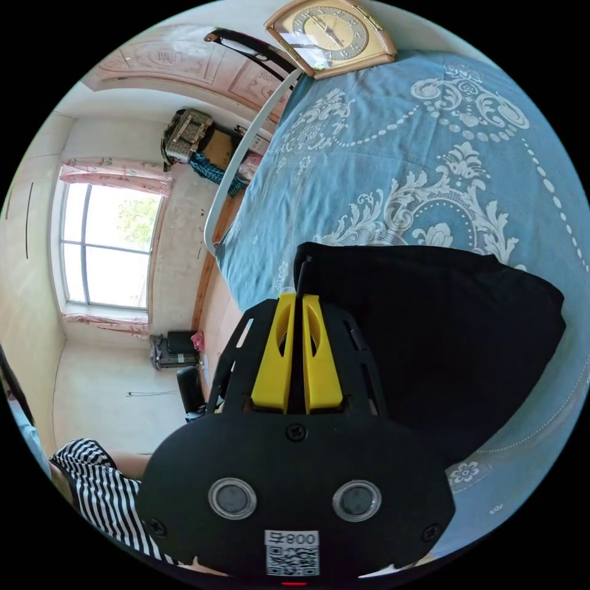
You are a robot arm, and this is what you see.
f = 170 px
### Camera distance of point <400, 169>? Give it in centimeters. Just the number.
21.6

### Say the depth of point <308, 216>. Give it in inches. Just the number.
14.9

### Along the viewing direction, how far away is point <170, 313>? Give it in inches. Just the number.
124.1

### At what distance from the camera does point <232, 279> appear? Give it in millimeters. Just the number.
668

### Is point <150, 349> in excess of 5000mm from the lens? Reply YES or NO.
NO

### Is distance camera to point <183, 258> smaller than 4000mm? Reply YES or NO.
YES

